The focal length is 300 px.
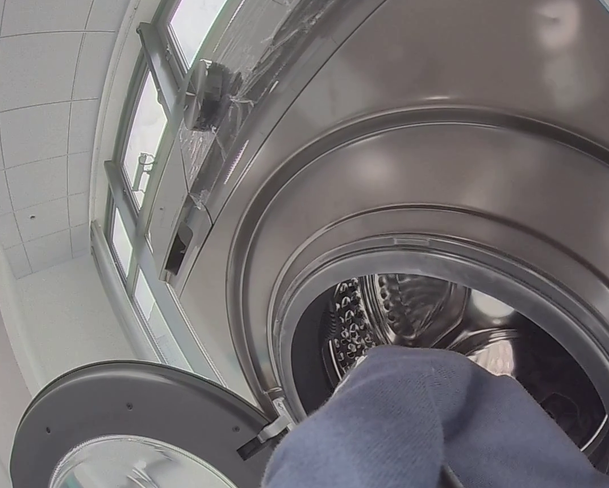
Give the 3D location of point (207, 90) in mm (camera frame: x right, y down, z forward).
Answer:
(-81, -121, 231)

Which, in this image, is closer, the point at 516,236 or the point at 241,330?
the point at 516,236

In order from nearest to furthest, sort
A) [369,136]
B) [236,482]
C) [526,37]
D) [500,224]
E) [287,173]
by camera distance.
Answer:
1. [526,37]
2. [500,224]
3. [369,136]
4. [287,173]
5. [236,482]

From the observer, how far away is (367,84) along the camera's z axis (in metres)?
0.149

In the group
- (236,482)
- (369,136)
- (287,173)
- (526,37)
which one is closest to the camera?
(526,37)

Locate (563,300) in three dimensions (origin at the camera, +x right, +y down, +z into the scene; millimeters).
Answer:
(120, 24, 102)

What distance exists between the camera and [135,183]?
6.973ft

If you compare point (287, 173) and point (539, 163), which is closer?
point (539, 163)

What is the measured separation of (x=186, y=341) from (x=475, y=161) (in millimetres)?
2585

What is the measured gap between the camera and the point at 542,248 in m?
0.109

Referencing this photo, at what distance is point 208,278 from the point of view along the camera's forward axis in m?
0.339

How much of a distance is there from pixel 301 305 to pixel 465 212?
147 millimetres

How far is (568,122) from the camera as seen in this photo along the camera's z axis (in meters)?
0.087

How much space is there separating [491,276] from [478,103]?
3.31 inches

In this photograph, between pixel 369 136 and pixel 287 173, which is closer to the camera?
pixel 369 136

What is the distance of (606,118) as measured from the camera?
7.4 centimetres

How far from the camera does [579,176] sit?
0.090 meters

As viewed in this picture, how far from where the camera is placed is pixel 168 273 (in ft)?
1.371

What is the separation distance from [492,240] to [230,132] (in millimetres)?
200

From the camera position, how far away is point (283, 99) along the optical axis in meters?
0.190

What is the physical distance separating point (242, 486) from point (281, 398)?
116mm

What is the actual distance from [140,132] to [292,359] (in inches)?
94.02

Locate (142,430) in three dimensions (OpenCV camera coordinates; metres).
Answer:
(-0.198, 0.198, 0.292)
